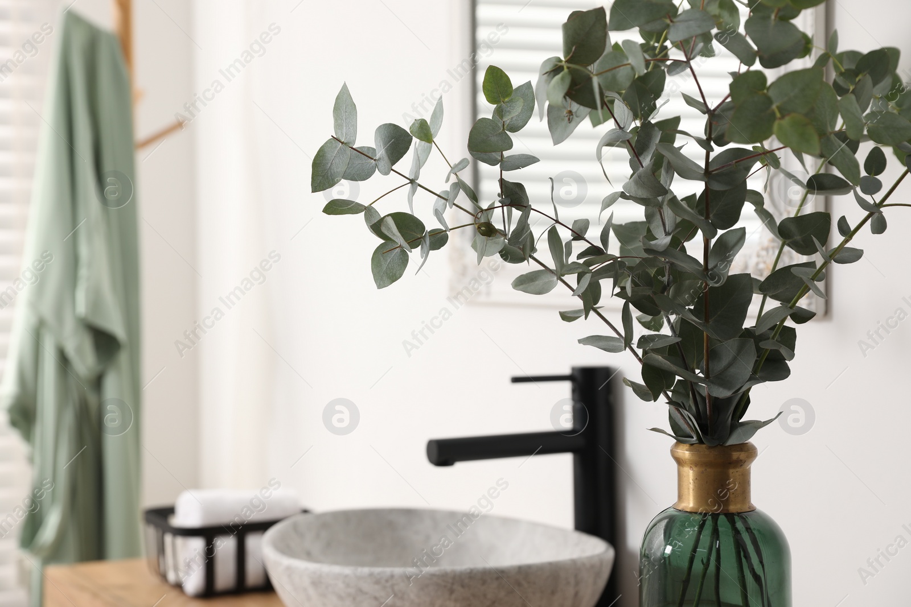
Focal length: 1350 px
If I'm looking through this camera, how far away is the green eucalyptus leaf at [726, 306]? approx. 105.7 centimeters
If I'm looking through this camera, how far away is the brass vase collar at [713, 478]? approx. 107.6 centimeters
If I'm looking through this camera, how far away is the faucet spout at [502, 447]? approx. 147.9 centimeters
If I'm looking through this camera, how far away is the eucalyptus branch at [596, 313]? approx. 116.1 centimeters
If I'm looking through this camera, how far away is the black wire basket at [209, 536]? approx. 180.4 centimeters
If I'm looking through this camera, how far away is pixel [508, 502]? approx. 180.3 centimeters
